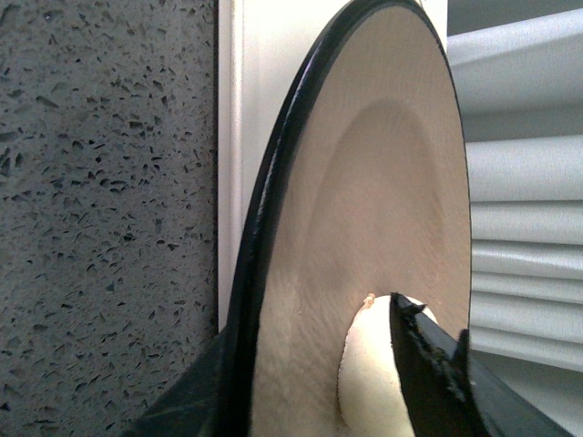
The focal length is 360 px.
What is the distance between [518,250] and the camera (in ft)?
1.10

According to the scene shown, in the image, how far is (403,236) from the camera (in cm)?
17.6

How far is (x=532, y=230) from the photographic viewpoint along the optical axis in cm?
32.7

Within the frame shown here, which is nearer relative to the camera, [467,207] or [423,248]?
[423,248]

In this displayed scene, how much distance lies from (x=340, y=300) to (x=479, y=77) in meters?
0.33

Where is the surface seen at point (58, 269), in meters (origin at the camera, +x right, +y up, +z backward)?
(-0.053, -0.011, -0.082)

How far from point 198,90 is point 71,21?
0.126ft

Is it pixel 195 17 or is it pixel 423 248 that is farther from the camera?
pixel 423 248

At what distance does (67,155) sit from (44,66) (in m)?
0.02

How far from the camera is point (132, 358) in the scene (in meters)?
0.10

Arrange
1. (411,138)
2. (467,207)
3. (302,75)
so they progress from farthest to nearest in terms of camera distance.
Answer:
(467,207), (411,138), (302,75)

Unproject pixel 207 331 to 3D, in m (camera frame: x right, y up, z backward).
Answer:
(-0.028, -0.036, -0.119)

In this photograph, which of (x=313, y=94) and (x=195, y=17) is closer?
(x=313, y=94)

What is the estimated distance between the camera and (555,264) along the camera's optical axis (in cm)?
31.4

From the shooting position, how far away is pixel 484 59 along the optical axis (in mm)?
339

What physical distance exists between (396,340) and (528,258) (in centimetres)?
29.7

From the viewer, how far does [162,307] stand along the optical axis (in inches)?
4.13

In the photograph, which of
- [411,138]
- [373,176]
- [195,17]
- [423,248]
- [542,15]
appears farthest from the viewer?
[542,15]

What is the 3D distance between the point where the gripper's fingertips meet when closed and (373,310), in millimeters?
51

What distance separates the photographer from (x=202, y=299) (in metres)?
0.12

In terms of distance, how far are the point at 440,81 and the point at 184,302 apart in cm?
14.5

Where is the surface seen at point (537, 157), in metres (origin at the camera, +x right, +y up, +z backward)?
(0.221, 0.059, -0.323)

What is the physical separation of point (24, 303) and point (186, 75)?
0.248ft

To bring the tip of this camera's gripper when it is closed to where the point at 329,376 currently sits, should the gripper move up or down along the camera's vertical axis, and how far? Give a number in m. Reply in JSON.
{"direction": "down", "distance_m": 0.031}

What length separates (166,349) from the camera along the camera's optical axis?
106 millimetres

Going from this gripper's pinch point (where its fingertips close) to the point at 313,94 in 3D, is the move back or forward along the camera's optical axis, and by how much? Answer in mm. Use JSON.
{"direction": "back", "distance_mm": 27}

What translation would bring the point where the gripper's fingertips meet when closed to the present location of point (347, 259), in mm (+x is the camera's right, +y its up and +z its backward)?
(12, 10, -30)
